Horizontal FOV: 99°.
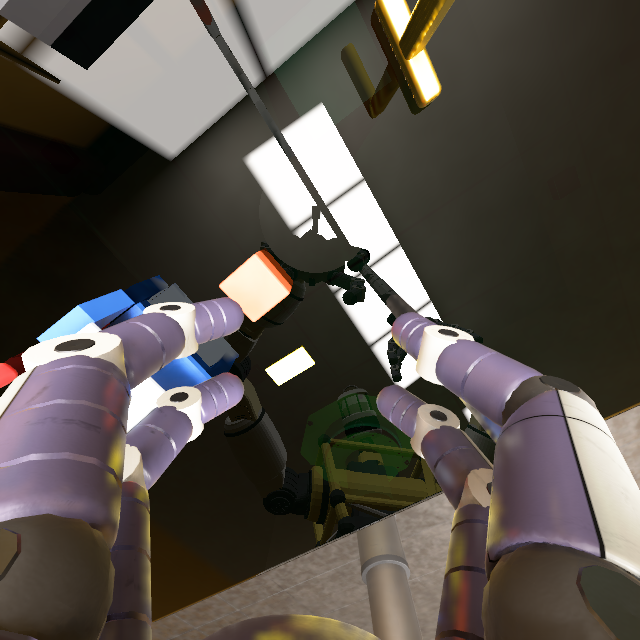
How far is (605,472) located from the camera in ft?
0.21

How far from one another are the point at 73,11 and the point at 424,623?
127.03 inches

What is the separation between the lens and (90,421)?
70 mm

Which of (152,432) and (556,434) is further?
(152,432)

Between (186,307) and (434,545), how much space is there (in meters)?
2.23

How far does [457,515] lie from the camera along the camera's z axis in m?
0.12

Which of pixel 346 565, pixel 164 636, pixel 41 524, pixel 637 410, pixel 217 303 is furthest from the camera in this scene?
pixel 164 636

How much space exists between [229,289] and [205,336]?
0.14 meters

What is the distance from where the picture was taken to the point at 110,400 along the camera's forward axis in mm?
82

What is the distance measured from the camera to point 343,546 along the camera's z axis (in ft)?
5.55

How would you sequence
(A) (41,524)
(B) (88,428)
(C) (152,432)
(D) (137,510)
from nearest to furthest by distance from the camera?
(A) (41,524)
(B) (88,428)
(D) (137,510)
(C) (152,432)

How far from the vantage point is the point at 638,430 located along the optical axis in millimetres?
1398

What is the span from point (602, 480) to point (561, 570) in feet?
0.09

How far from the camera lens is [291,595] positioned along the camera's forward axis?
1.87 metres

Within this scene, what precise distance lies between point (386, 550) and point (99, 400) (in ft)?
3.50

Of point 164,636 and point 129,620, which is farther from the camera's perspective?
point 164,636

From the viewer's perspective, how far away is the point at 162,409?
0.524 ft

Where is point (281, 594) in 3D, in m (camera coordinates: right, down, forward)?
(-0.262, 1.871, 1.863)

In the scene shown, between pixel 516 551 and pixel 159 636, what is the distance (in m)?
3.28

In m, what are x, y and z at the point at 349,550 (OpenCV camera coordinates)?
(0.184, 1.439, 1.706)

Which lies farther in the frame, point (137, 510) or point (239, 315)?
point (239, 315)

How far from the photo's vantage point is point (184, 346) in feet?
0.48

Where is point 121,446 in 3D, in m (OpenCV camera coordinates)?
(-0.054, 0.035, 0.075)
